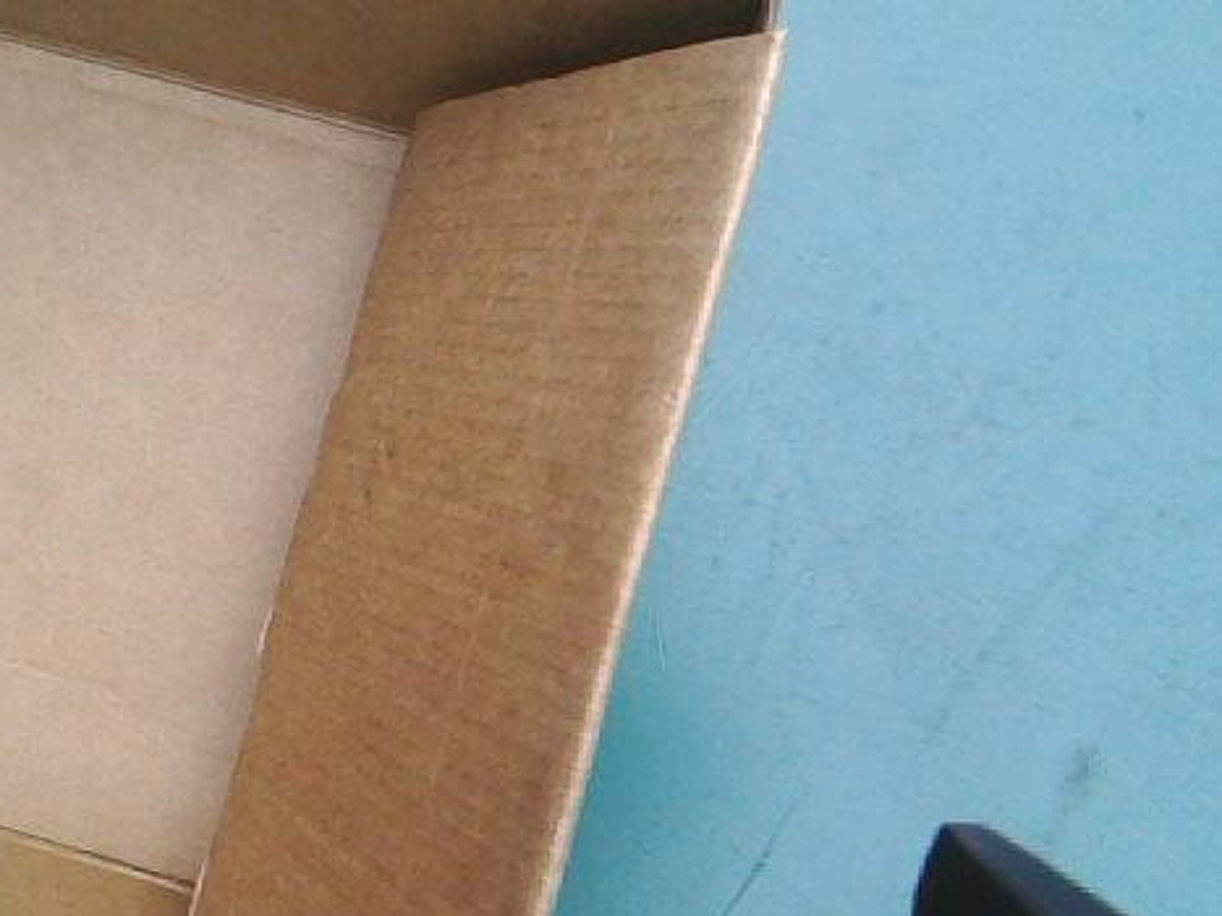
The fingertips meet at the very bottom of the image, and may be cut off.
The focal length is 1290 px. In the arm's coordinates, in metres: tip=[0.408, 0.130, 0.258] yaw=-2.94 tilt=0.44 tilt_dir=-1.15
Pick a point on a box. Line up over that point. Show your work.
Box: pixel (155, 417)
Where the gripper would land: (484, 818)
Offset right in the picture ≈ -0.083 m
Offset up in the picture ≈ 0.076 m
Picture right, in the arm's axes = (cos(yaw), sin(yaw)) = (cos(-2.94), sin(-2.94)) = (-0.980, -0.200)
Picture up, in the arm's axes = (-sin(yaw), cos(yaw)) = (0.200, -0.980)
Move = offset right * picture right + offset up * picture up = -0.083 * (-0.980, -0.200) + 0.076 * (0.200, -0.980) = (0.097, -0.058) m
Target = tip + move = (0.408, 0.130) + (0.097, -0.058) = (0.505, 0.072) m
Length of the move = sqrt(0.097^2 + (-0.058)^2) = 0.113 m
Lined up before moving (within 0.02 m)? 0.113 >= 0.02, so no
